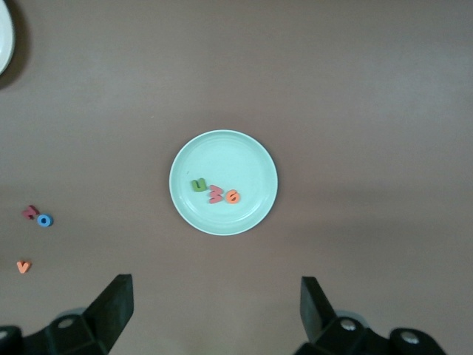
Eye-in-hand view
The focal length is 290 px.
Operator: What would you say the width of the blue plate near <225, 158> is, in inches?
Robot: About 7.8 in
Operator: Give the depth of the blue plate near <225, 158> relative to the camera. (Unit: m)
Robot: About 0.537 m
